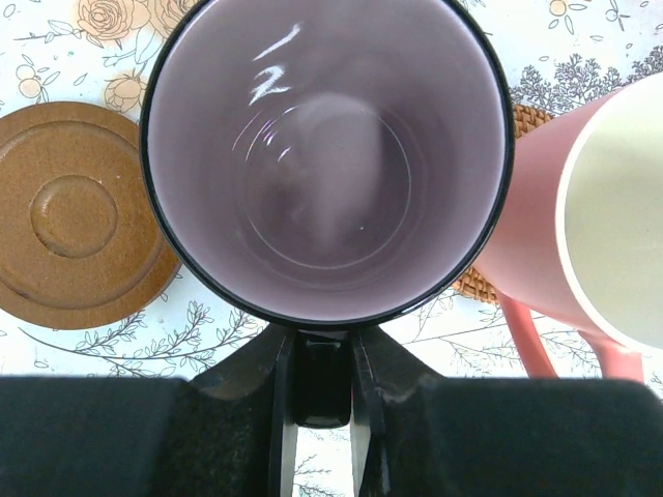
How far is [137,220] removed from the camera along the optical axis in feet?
0.640

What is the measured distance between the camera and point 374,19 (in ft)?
0.341

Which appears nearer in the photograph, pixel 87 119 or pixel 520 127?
pixel 87 119

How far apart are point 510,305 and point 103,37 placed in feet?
0.780

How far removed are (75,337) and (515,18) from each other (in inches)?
11.28

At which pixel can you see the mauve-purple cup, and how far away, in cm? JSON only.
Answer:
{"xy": [327, 154], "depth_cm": 13.8}

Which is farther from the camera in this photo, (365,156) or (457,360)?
(457,360)

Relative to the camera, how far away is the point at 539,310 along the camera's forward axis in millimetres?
148

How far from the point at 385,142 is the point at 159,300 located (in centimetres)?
14.2

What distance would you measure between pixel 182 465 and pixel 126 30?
0.227 m

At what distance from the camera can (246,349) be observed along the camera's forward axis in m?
0.095

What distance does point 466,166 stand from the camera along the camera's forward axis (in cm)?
10.7

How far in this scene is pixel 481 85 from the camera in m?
0.095

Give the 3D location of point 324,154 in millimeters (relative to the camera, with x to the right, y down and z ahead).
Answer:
(-3, -34, 138)

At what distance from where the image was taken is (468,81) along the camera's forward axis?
3.87 inches

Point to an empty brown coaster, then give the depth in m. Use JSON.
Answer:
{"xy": [73, 212], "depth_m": 0.196}

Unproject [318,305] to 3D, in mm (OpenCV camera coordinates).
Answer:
(-4, 13, 105)

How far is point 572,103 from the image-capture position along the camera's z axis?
0.721 ft

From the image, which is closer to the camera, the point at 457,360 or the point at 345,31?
the point at 345,31
